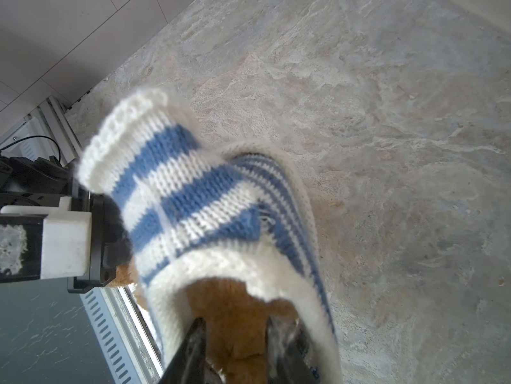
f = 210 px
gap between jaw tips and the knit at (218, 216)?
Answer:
5.9 cm
